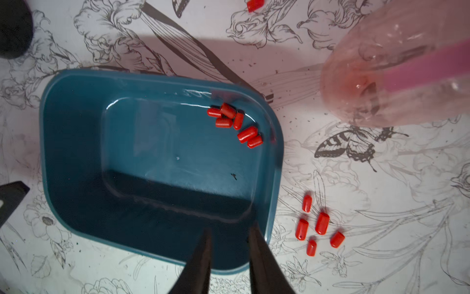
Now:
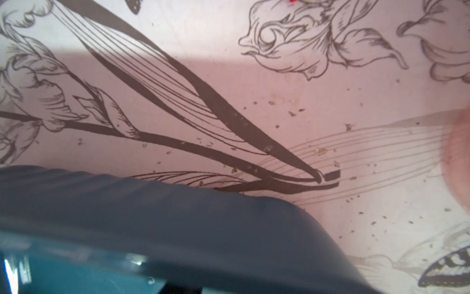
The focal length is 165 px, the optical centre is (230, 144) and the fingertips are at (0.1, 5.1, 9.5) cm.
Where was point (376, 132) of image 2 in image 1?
[289, 74]
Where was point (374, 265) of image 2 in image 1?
[291, 146]
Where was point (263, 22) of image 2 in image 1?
[237, 21]
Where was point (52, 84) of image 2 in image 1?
[136, 51]
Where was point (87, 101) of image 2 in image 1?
[152, 60]
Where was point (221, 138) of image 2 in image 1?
[216, 78]
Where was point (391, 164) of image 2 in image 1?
[297, 90]
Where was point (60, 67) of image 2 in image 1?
[141, 43]
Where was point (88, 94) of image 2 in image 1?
[153, 56]
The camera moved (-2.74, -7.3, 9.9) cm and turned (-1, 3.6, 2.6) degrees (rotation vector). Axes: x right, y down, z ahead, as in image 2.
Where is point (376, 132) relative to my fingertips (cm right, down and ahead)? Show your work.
Match in image 1: (289, 74)
Lens distortion: small
With the camera's turn undone = (289, 74) rotated by (1, -3.6, -2.6) degrees = (275, 70)
Parallax in x = 275 - 376 = -101 px
Pixels from centre = 275 - 230 = 45 px
Depth = (focal length × move right - pixels from centre × move ahead) / parallax = (165 × (-2.74) - 45 × 9.9) / (-101) = (-452.1 - 445.5) / (-101) = -897.6 / (-101) = 8.9 cm
Right of the camera = (x - centre x) × depth / focal length = (376 - 230) × 8.9 / 165 = 7.9 cm
Down from the camera = (y - centre y) × depth / focal length = (132 - 144) × 8.9 / 165 = -0.6 cm
From the fingertips = (right, down, depth) - fingertips = (7.9, -0.6, 8.9) - (0.1, 5.1, 9.5) = (7.8, -5.7, -0.6) cm
Would closing now pinch that exact spot? no
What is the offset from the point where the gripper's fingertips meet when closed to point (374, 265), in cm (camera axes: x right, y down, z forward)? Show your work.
Match in image 1: (291, 146)
Lens distortion: small
With the camera's turn undone = (291, 146) rotated by (1, -3.6, -2.6) degrees = (279, 141)
Parallax in y = 141 - 265 = -124 px
Pixels from centre = 141 - 144 = -3 px
Depth = (focal length × move down - pixels from centre × move ahead) / parallax = (165 × (-7.3) - (-3) × 9.9) / (-124) = (-1204.5 - (-29.7)) / (-124) = -1174.8 / (-124) = 9.5 cm
Right of the camera ≈ 8.3 cm
Down from the camera ≈ 6.5 cm
From the fingertips = (right, down, depth) - fingertips = (8.3, 6.5, 9.5) - (0.1, 5.1, 9.5) = (8.2, 1.4, 0.0) cm
Would closing now pinch that exact spot? no
